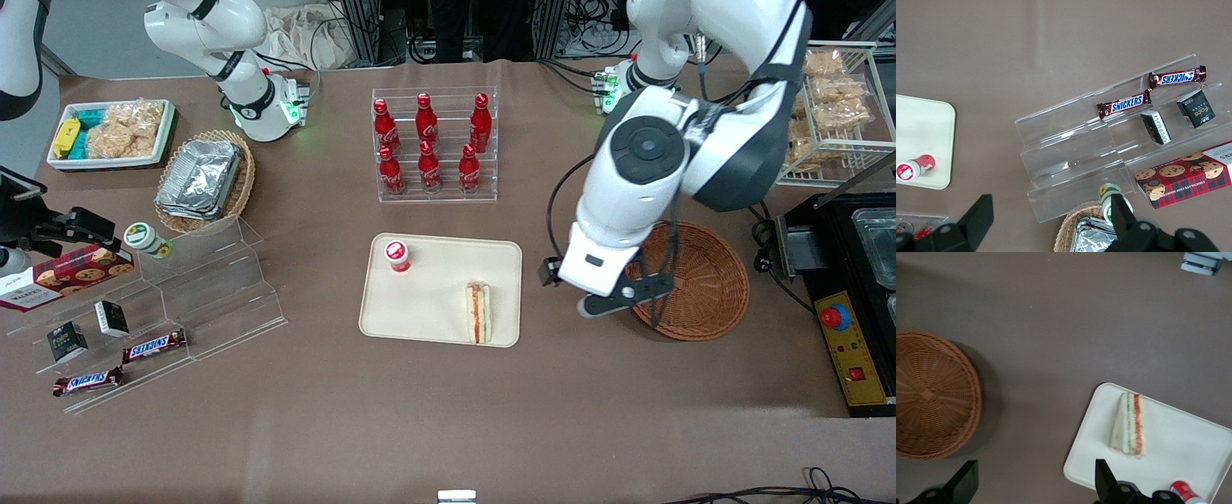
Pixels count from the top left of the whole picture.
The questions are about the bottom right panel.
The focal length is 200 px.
Camera distance of the round reddish-brown wicker basket near (930, 394) in m? No need to be exact.

0.48 metres

What's the range from the camera to the beige tray near (1190, 446) in m? No need to be exact.

0.49 metres

Estimate depth: the spot at (1057, 347). Measure in m. No need to be exact.

0.48 metres

What distance is there between the small red-lidded cup near (1183, 491) and the sandwich near (1129, 424) in m? No need to be exact.

0.22 metres

